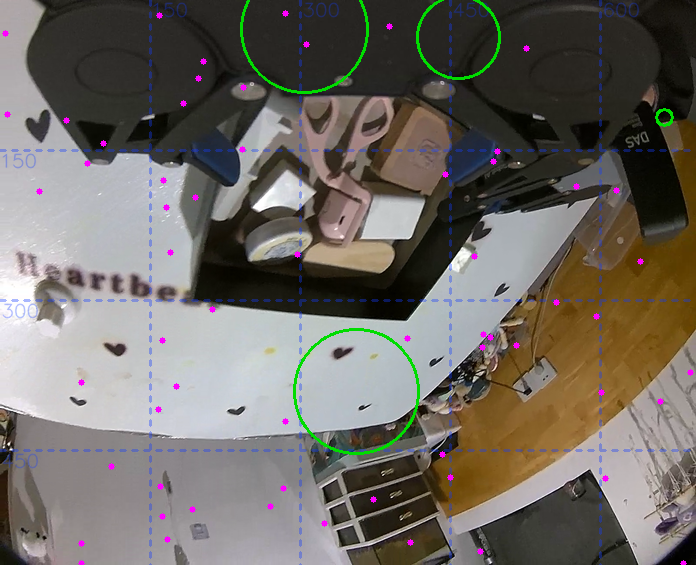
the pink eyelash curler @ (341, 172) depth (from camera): 23.0cm
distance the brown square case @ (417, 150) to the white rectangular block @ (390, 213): 5.6cm
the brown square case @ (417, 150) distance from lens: 23.5cm
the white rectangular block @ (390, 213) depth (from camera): 26.0cm
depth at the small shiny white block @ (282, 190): 22.4cm
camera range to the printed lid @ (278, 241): 22.9cm
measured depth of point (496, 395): 107.4cm
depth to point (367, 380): 51.1cm
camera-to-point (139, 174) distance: 19.8cm
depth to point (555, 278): 97.0cm
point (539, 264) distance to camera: 46.6cm
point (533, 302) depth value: 100.2cm
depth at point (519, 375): 101.2cm
